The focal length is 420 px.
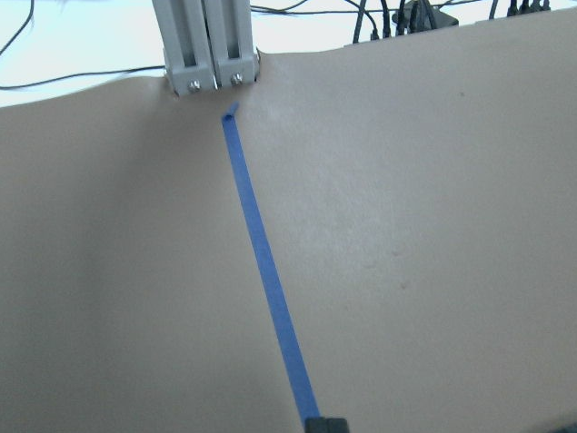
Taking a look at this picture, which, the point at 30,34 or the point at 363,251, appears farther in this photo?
the point at 30,34

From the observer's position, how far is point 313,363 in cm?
22.4

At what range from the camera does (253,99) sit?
12.78 inches

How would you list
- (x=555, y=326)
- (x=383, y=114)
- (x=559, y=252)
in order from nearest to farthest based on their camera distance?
(x=555, y=326), (x=559, y=252), (x=383, y=114)

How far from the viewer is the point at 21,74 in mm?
496

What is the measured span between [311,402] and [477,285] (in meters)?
0.119

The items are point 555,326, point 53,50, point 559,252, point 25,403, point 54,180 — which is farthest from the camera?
point 53,50

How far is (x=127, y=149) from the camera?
0.980 ft

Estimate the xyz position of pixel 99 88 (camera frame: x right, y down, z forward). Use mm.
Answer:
(-148, -100, 329)

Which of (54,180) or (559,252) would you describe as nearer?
(559,252)

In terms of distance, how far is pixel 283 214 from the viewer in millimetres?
272

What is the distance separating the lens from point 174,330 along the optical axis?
0.761ft

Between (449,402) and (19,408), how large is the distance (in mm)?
217

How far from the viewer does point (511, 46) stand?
36.5cm

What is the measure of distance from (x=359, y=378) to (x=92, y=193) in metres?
0.203

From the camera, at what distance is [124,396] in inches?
8.43

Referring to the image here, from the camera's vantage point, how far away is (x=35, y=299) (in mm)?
241

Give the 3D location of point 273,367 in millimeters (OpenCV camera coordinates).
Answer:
(-8, 80, 222)

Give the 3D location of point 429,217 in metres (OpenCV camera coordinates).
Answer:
(0.091, 0.001, 0.272)

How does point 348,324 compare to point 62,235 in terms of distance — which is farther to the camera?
point 62,235

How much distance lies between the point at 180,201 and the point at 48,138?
0.115 m

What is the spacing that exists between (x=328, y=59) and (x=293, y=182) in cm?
13.0

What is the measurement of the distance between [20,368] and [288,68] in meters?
0.275
